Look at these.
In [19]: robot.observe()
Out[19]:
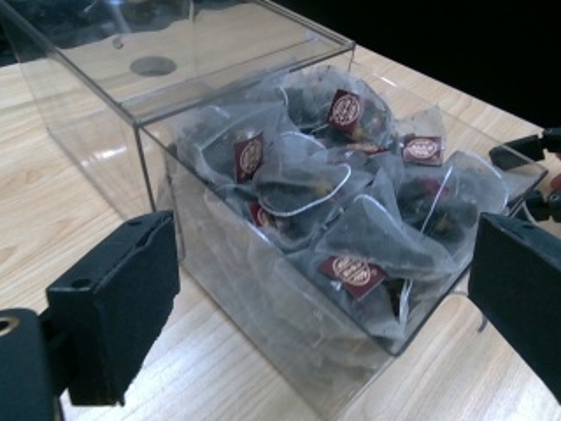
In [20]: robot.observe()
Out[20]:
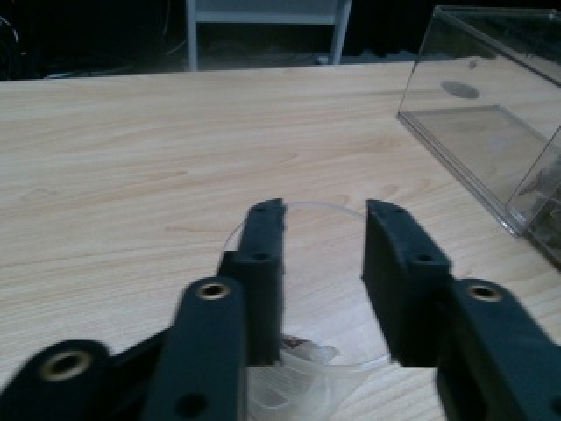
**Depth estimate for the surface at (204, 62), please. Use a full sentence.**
The distance between the lens and the surface at (204, 62) is 177.4 centimetres.

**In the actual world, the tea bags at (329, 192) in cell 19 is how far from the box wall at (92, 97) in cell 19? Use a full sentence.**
As the crow flies, the tea bags at (329, 192) in cell 19 to the box wall at (92, 97) in cell 19 is 12.7 centimetres.

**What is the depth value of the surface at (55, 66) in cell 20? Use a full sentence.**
The surface at (55, 66) in cell 20 lies at roughly 149.6 centimetres from the camera.

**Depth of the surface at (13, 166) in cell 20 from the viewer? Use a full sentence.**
The depth of the surface at (13, 166) in cell 20 is 28.2 centimetres.

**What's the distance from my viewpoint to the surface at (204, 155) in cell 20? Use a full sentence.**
The surface at (204, 155) in cell 20 is at a depth of 31.8 centimetres.

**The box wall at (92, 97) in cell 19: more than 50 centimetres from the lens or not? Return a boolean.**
False

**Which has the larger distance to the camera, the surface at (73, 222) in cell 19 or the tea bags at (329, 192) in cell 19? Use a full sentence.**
Of the surface at (73, 222) in cell 19 and the tea bags at (329, 192) in cell 19, the one farther from the camera is the surface at (73, 222) in cell 19.

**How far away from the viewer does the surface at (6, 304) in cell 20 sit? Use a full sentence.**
Along the camera's viewing axis, the surface at (6, 304) in cell 20 is 20.4 centimetres out.

